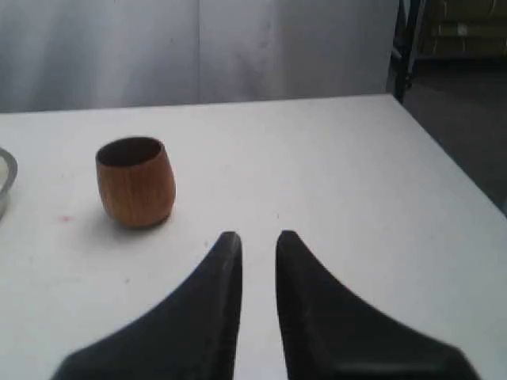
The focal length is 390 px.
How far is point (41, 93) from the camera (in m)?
0.838
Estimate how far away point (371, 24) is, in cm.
80.1
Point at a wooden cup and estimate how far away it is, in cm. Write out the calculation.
Pixel: (136, 184)
Opposite edges: (99, 189), (173, 177)
Span in the image = √((173 − 99)² + (189 − 177)²) = 75 px
Real span ≈ 7.6 cm
Depth = focal length × real span / span in the image = 390 × 7.6 / 75 = 39.5 cm
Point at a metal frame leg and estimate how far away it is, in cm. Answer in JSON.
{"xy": [407, 44], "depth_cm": 92.2}
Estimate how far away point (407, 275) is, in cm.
35.4
